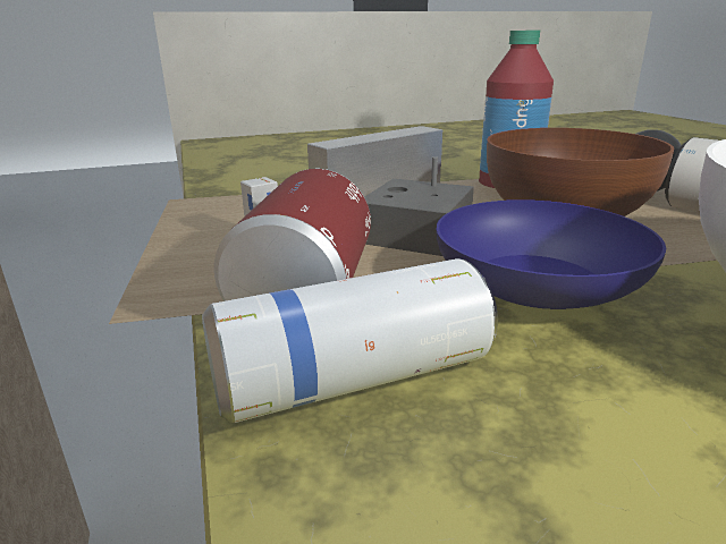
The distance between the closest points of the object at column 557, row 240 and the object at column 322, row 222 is 1.8 in.
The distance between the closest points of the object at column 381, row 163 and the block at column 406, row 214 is 1.9 in.
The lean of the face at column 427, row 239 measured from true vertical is 0°.
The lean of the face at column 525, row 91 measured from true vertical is 0°.
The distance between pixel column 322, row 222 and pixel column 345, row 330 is 3.0 in.
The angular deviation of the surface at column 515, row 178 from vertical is 11°.
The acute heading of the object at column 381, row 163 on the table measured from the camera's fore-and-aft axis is 52°.
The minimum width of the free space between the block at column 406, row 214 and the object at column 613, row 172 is 0.9 in.
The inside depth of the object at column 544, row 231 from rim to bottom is 1.3 in.
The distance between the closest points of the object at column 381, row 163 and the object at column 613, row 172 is 3.1 in.
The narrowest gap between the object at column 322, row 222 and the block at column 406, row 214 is 1.6 in.
